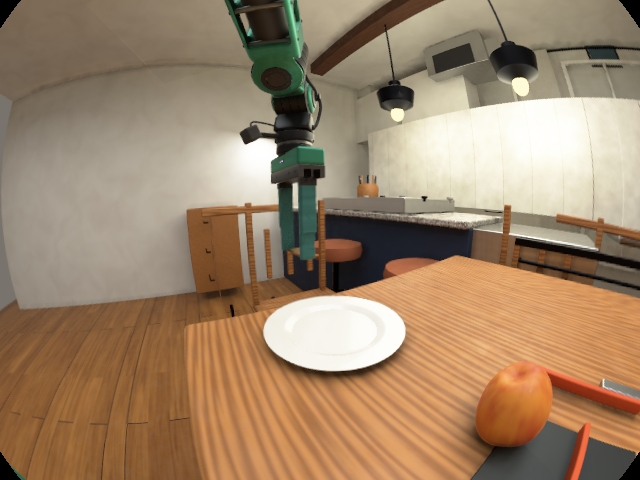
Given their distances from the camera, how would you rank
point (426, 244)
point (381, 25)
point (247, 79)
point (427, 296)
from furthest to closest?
point (247, 79)
point (381, 25)
point (426, 244)
point (427, 296)

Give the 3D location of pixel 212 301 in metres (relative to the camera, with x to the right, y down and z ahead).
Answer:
(-1.131, 0.647, 2.195)

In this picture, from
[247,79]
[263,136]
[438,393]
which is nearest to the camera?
[438,393]

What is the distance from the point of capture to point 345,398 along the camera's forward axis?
0.243 metres

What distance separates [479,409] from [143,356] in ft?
6.137

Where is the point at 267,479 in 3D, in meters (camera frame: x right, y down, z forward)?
(-0.049, 0.222, 0.127)

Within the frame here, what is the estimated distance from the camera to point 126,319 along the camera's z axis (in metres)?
1.592

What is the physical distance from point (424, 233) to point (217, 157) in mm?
2294

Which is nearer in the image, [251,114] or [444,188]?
[444,188]

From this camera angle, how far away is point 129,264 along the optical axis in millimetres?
1972

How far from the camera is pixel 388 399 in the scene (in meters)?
0.233

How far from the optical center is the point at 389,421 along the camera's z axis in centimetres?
19.8

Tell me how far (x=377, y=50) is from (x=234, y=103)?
1802 millimetres

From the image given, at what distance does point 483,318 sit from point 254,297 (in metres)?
1.003

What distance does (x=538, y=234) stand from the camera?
705 millimetres

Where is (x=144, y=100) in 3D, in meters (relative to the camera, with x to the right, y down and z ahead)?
(-1.995, -1.586, 1.748)

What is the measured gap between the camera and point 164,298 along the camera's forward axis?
7.093 feet

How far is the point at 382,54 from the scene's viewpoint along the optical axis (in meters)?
2.043

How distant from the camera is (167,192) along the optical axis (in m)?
2.117

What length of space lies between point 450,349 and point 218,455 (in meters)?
0.364

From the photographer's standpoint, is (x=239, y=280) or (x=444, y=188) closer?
(x=444, y=188)

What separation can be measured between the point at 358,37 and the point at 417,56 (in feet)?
3.047
